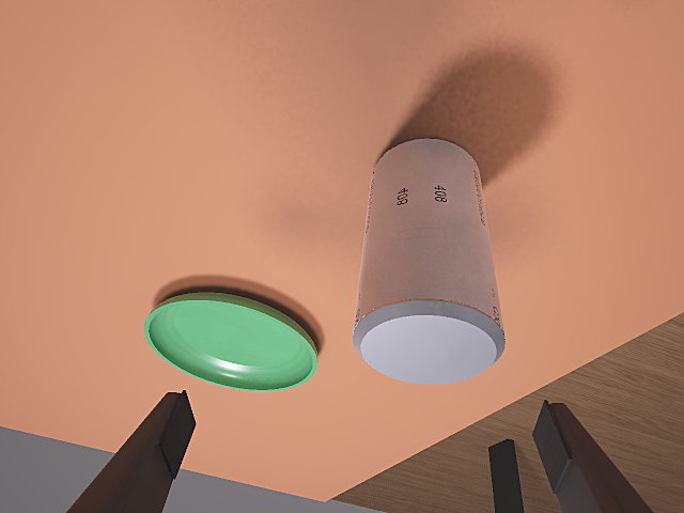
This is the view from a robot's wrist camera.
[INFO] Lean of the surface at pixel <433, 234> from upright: 0 deg
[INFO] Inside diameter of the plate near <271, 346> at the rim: 15.8 centimetres
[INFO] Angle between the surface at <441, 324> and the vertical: 90 deg
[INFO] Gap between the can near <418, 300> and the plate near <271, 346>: 14.0 centimetres
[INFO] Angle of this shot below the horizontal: 42 deg
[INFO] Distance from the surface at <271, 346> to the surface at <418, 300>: 29.9 centimetres
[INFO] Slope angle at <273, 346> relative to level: 0 deg
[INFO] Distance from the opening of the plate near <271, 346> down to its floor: 1.9 centimetres
